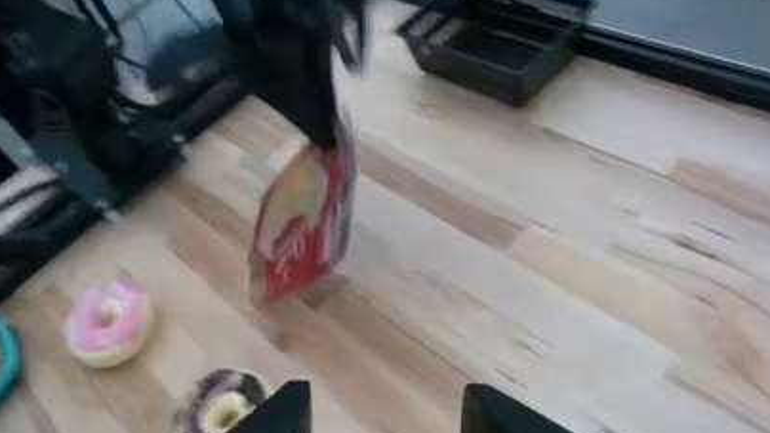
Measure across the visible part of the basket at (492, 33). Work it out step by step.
Real size: about 15.7 cm
Edges: (426, 3), (570, 60)
Size in the image = sqrt((570 - 426)^2 + (60 - 3)^2) = 155 px
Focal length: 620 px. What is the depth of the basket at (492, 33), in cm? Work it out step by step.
Distance = focal length * real size / size in the image = 620 * 15.7 / 155 = 62.8 cm
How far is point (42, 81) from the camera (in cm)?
55.8
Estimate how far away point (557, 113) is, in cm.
55.9
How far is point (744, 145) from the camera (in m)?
0.482
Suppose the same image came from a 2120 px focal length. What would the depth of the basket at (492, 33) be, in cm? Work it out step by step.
Distance = focal length * real size / size in the image = 2120 * 15.7 / 155 = 214.7 cm
